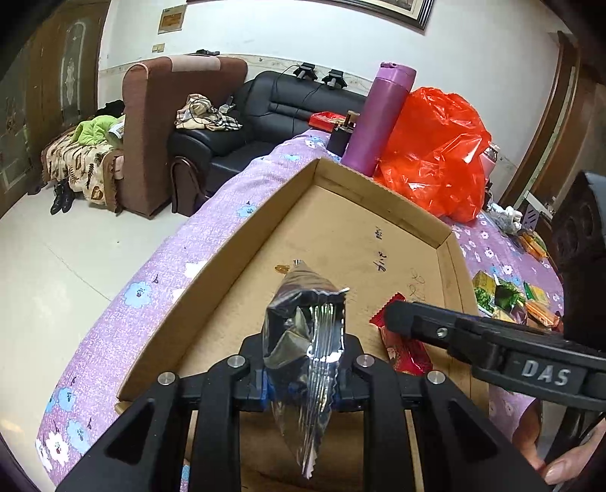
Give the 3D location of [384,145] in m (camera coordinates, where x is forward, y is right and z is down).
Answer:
(0.359, 0.143, -0.191)

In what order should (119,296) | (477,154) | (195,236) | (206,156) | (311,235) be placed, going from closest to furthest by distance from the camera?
(119,296) → (195,236) → (311,235) → (477,154) → (206,156)

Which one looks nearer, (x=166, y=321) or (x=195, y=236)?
(x=166, y=321)

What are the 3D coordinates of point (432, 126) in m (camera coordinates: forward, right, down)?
(0.308, 0.222, -0.219)

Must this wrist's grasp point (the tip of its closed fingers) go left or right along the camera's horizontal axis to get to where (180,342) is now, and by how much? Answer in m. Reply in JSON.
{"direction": "left", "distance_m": 0.068}

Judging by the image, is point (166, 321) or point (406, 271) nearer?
point (166, 321)

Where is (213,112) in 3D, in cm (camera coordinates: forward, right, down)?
(108.6, -51.1, -82.0)

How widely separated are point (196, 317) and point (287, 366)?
78 millimetres

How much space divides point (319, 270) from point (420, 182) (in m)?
0.242

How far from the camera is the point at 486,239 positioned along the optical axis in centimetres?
35.6

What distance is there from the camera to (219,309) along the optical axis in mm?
144

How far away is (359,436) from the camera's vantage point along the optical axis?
0.349 feet

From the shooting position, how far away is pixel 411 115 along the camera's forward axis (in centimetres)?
33.1

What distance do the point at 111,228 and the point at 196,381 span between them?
4.962 ft

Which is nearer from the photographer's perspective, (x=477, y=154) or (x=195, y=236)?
(x=195, y=236)

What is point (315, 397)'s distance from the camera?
0.065 m

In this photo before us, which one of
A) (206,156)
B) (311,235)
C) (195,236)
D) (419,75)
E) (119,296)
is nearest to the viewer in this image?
(119,296)

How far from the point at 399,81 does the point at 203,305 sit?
0.409 metres

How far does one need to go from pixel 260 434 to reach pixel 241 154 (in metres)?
1.262

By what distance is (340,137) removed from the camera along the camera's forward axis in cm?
41.0

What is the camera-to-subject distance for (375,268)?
0.701ft

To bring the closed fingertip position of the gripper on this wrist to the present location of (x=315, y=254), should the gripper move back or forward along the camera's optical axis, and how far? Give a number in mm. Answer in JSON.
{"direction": "forward", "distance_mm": 74}

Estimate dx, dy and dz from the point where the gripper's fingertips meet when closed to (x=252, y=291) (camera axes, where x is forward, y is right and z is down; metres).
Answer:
(0.031, -0.036, -0.009)

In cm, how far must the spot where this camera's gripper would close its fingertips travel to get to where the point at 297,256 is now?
7.4

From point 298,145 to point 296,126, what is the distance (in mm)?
1095

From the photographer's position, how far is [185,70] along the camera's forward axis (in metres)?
0.787

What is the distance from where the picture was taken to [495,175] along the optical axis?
4.440 ft
